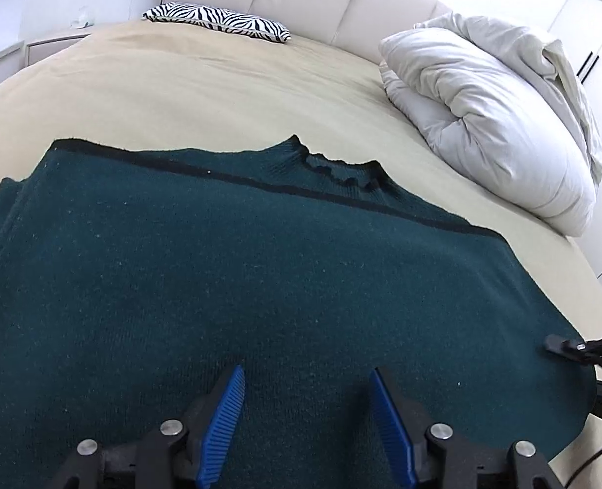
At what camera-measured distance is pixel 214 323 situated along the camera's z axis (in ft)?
0.388

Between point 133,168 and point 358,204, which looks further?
point 358,204

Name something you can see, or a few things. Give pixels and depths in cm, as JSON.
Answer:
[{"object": "dark green knitted sweater", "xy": [226, 307], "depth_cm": 12.6}, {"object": "beige bed sheet", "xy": [206, 96], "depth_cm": 30.7}]

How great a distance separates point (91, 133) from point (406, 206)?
28.2 cm

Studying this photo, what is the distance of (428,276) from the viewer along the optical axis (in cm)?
18.6

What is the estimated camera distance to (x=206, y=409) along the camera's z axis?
0.247 ft

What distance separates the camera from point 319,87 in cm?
52.8

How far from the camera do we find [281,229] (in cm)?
17.1

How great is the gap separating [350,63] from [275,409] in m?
1.240

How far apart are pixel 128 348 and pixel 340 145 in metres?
0.295

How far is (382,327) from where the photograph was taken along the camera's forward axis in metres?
0.144

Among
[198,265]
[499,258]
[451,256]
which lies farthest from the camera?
[499,258]

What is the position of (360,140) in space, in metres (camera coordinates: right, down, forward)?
(0.076, -0.136, 0.369)

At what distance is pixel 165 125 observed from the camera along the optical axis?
0.764ft

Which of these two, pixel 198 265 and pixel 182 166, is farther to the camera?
pixel 182 166

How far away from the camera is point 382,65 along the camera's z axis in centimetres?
84.4

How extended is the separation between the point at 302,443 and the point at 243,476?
0.026 metres

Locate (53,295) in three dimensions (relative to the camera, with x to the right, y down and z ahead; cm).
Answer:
(-10.7, 1.7, 9.6)
